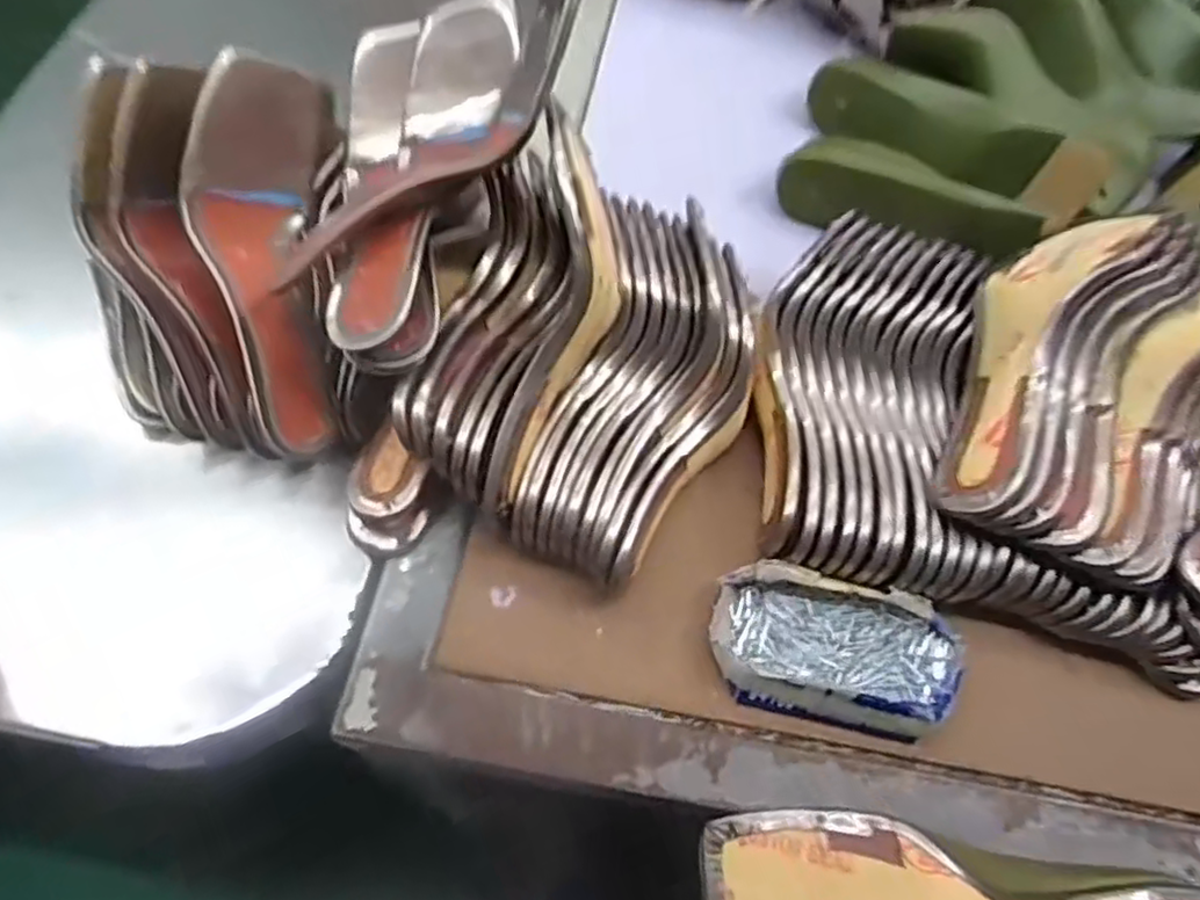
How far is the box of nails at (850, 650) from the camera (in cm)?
42.6
